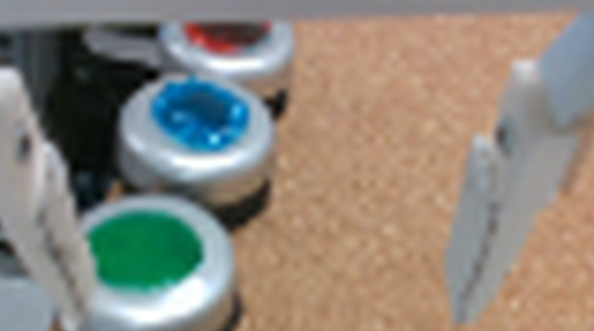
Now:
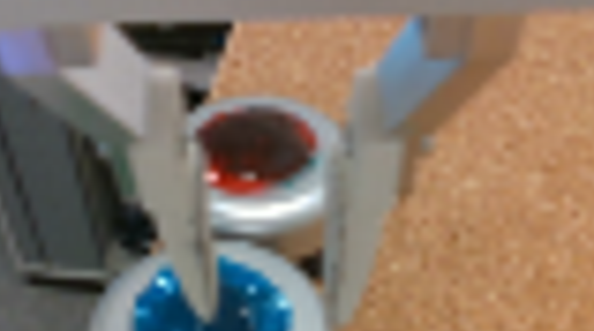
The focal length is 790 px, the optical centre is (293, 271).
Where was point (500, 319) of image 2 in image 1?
[384, 154]
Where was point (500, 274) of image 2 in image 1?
[387, 130]
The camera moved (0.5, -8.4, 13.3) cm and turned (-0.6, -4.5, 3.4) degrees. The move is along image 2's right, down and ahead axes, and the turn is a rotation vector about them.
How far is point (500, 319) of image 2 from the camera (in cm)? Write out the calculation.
Same point in image 1: (384, 154)
Lens distortion: small
Without the rotation = (384, 154) rotated by (0.6, 4.5, -3.4) degrees = (440, 137)
Disparity in y = 137 - 319 = -182 px
Pixels from centre = 137 - 271 = -134 px
Depth = (focal length * move down - pixels from centre * move ahead) / disparity = (790 * (-8.4) - (-134) * 13.3) / (-182) = (-6636 - (-1782.2)) / (-182) = -4853.8 / (-182) = 26.7 cm
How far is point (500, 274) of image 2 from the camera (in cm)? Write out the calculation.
Same point in image 1: (387, 130)
Lens distortion: small
Without the rotation = (387, 130) rotated by (0.6, 4.5, -3.4) degrees = (442, 112)
Disparity in y = 112 - 274 = -162 px
Pixels from centre = 112 - 271 = -159 px
Depth = (focal length * move down - pixels from centre * move ahead) / disparity = (790 * (-8.4) - (-159) * 13.3) / (-162) = (-6636 - (-2114.7)) / (-162) = -4521.3 / (-162) = 27.9 cm
